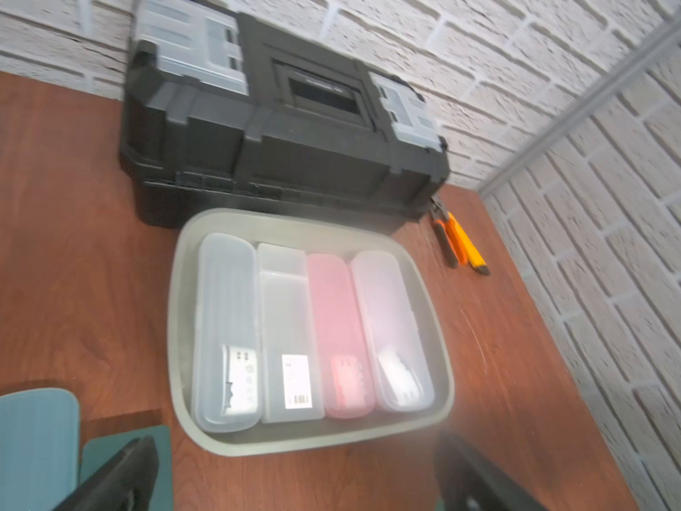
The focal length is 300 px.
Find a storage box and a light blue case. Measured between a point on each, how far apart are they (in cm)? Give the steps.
Storage box: at (306, 235), depth ≈ 43.9 cm
Light blue case: at (17, 456), depth ≈ 23.8 cm
Offset across the image ≈ 30.2 cm
Depth offset = 43.9 − 23.8 = 20.1 cm
Distance = √(offset across the image² + depth offset²) = √(30.2² + 20.1²) = 36.3 cm
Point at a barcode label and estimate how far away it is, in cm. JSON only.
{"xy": [294, 363], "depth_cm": 35.4}
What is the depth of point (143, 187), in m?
0.32
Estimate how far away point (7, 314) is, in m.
0.29
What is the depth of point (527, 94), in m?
0.62
